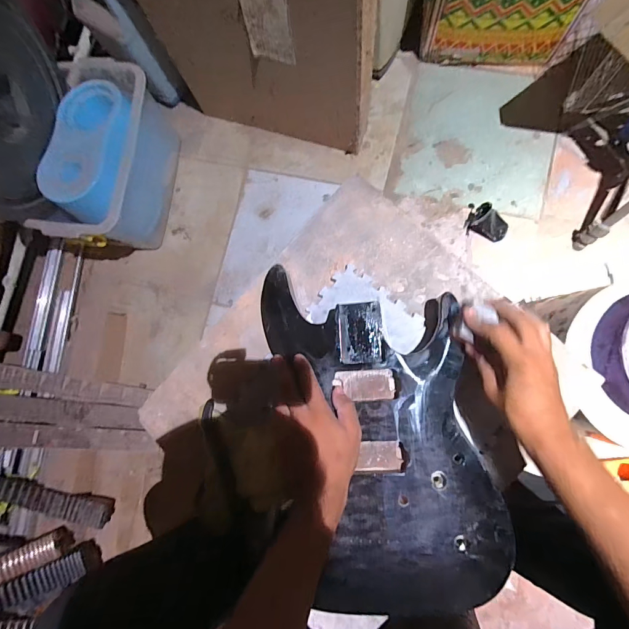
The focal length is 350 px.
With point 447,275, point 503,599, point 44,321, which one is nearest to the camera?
point 447,275

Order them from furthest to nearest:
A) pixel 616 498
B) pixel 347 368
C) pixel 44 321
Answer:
pixel 44 321, pixel 347 368, pixel 616 498

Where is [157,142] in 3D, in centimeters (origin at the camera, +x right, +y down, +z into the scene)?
(-40.8, -44.8, 89.8)

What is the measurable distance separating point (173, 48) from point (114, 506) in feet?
3.747

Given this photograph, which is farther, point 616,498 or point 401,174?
point 401,174

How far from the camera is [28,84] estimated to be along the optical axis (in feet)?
2.409

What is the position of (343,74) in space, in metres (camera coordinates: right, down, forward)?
(0.064, -0.525, 0.754)

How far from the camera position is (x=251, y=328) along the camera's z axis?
516 millimetres

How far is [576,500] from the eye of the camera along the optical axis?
30.3 centimetres

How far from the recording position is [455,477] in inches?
16.27

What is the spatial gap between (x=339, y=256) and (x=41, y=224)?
773 millimetres

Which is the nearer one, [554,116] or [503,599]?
[503,599]

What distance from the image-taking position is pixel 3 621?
810mm

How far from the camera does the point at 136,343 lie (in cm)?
97.5

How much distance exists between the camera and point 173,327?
38.07 inches

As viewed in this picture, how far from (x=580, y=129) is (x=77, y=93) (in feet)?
4.042

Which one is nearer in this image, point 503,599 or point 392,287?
point 392,287

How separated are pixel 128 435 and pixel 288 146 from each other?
87.7cm

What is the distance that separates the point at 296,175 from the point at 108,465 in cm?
91.9

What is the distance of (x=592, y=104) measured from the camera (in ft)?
2.744

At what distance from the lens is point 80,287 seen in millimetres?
1016

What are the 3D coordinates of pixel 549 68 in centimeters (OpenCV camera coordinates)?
(62.7, -65.8, 92.1)

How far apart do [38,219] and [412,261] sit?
2.860 ft
